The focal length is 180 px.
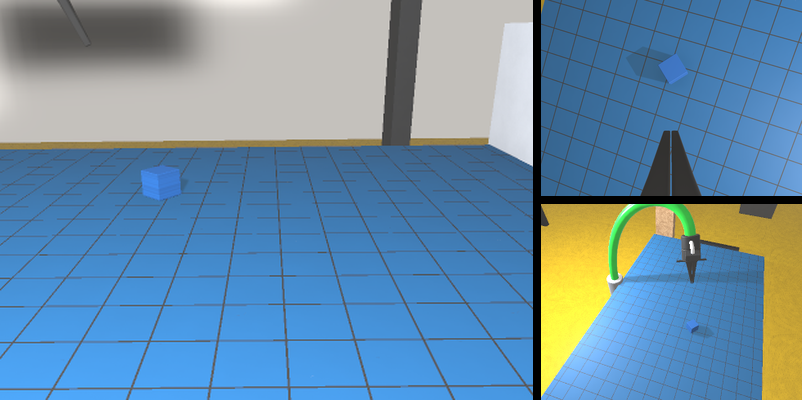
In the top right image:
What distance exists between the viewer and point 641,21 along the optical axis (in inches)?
15.18

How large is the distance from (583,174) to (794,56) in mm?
516

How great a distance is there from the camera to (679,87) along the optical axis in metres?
0.381

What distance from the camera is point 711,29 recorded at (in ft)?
1.212

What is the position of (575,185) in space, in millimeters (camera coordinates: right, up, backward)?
(-222, -201, -416)

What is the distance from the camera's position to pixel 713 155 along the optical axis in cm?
37.8

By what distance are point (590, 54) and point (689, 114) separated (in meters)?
0.257

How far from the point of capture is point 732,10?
364 mm

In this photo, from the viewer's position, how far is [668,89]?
1.259 feet

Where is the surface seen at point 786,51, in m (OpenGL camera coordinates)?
(0.226, 0.091, -0.354)

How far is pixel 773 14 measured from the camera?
1.165 feet

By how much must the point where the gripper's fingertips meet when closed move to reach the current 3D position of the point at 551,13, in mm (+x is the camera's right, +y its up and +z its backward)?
(-273, 223, -252)

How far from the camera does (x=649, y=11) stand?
0.383 metres

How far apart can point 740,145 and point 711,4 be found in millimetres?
295

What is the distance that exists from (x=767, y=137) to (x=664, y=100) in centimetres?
22.3

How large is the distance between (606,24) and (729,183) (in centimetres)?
42.9

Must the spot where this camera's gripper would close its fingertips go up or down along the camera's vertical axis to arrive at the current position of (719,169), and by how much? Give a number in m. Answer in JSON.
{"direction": "down", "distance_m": 0.118}

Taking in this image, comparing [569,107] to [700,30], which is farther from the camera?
[569,107]

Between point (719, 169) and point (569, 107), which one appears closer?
point (719, 169)

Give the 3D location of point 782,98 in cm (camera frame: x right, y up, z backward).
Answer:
(22.0, 0.0, -35.8)

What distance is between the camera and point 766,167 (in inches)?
14.42

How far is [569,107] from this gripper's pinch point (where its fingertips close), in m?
0.344

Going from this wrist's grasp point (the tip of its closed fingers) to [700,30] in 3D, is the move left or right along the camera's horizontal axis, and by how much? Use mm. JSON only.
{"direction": "right", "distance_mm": 61}

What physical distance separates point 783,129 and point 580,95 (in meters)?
0.437

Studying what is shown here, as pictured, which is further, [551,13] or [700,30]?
[551,13]
